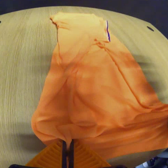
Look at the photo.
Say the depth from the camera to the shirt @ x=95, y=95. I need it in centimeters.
approx. 20.9 cm
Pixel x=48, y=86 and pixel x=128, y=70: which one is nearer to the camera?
pixel x=48, y=86
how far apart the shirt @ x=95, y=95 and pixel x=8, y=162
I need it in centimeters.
approx. 23.2 cm
